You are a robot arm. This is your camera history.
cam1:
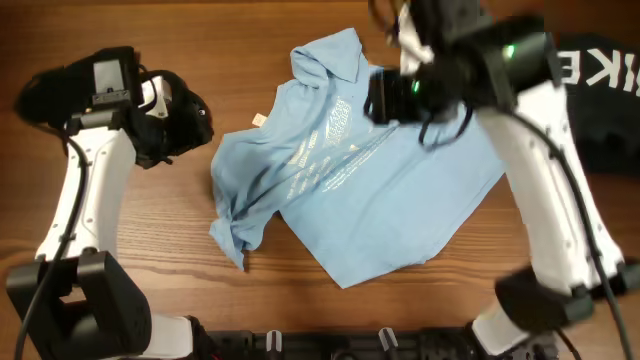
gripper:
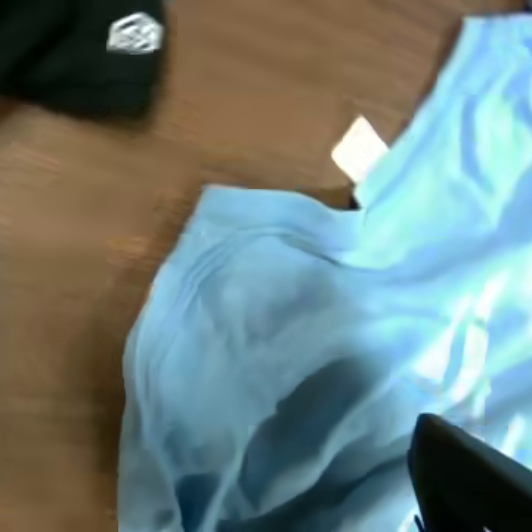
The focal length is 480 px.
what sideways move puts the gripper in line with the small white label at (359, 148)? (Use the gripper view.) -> It's 7.9cm right.
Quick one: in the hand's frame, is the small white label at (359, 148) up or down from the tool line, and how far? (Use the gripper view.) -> Nudge it 2.0cm up.
